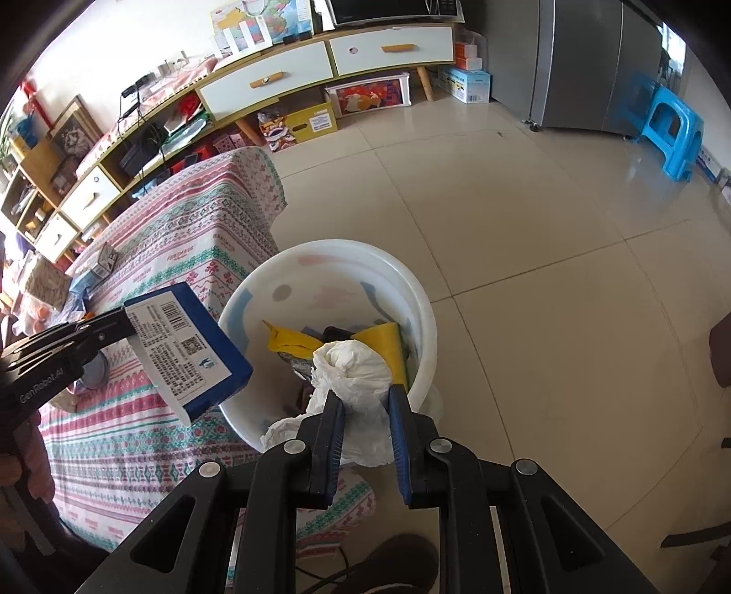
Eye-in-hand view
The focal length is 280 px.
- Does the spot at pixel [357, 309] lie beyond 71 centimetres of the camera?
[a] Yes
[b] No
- [b]
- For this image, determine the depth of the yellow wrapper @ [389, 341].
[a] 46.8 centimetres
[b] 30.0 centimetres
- [b]
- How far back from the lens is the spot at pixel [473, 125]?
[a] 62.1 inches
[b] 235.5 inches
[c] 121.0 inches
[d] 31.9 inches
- [d]
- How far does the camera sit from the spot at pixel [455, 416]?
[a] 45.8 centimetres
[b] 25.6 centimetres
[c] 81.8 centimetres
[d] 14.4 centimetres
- [a]
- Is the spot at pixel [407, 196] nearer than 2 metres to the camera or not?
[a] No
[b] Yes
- [b]
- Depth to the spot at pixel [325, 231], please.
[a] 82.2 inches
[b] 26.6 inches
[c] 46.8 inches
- [b]
